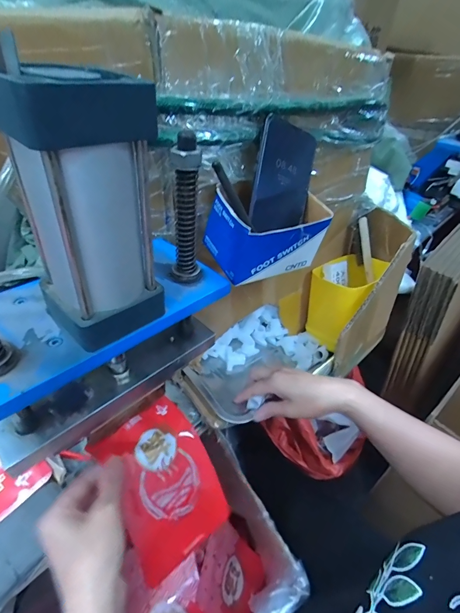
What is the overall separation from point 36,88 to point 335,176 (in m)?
0.437

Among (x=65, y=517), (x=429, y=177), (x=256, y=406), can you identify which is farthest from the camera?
(x=429, y=177)

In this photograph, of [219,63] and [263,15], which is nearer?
[219,63]

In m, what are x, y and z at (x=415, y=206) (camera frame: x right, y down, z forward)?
(0.625, -0.338, 1.089)

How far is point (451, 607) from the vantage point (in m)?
0.201

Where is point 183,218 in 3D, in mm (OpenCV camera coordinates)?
(-42, -79, 291)

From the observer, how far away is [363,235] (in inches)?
22.73

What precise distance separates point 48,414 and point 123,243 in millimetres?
182

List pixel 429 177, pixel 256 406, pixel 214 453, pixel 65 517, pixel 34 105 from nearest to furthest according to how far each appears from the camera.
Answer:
pixel 34 105
pixel 65 517
pixel 256 406
pixel 214 453
pixel 429 177

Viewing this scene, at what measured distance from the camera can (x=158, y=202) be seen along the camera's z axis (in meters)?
0.369

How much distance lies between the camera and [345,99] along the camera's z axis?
427 mm

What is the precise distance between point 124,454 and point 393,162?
1145 mm

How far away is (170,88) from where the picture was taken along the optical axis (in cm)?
30.6

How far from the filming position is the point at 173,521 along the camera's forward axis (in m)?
0.342

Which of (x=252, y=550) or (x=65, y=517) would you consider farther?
(x=252, y=550)

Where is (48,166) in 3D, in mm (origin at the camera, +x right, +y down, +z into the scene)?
(-95, -73, 168)

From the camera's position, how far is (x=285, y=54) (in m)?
0.352

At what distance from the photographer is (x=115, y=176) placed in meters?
0.201

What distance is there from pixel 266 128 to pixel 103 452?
388mm

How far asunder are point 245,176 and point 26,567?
1.493 ft

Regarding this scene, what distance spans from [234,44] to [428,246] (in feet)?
3.226

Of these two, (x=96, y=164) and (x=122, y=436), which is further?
(x=122, y=436)

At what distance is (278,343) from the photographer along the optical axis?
0.581m
